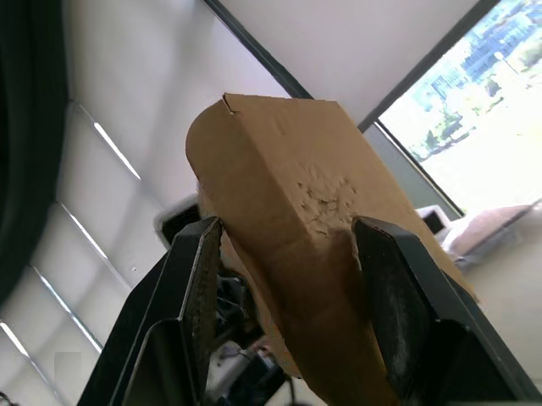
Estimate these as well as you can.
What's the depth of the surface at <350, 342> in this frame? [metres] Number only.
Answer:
0.082
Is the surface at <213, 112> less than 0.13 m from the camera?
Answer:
Yes
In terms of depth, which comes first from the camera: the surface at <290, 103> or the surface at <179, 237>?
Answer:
surface at <179, 237>
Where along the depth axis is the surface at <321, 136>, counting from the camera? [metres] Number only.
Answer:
0.130
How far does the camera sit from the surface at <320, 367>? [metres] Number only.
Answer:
0.085
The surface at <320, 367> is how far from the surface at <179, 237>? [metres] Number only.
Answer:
0.049
